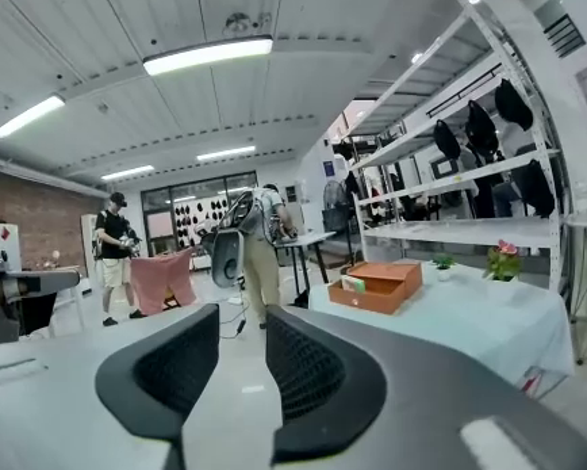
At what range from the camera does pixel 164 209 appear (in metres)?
4.486

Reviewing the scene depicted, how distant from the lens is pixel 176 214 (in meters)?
4.595

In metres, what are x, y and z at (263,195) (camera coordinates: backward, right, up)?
(-1.713, -0.254, 0.333)

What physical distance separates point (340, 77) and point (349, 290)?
3.218 metres

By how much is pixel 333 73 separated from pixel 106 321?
15.585 ft

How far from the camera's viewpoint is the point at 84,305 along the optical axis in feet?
7.923

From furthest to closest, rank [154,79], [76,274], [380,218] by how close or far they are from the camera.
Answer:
[380,218] → [154,79] → [76,274]

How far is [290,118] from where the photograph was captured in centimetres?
364.5

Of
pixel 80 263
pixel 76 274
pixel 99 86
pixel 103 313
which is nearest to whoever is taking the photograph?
pixel 76 274

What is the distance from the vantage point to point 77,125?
165.0 cm

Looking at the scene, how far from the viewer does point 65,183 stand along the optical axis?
2.553 meters

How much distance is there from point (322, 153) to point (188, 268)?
16.661 ft

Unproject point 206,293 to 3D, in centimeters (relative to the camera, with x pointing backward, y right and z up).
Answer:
(-306.3, -135.0, -97.3)

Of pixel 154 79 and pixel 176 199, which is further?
pixel 176 199

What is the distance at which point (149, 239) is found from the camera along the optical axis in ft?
14.374

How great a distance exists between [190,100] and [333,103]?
245.1 centimetres

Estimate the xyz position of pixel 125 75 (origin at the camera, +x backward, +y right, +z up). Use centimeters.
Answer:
(-123.6, -167.0, 163.8)

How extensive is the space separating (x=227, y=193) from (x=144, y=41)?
13.309 feet

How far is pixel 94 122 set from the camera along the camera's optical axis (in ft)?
5.851

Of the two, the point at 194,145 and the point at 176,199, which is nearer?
the point at 194,145

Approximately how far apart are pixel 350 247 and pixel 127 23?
3.878m

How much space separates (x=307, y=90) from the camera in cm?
279.9

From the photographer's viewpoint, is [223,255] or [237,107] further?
[237,107]
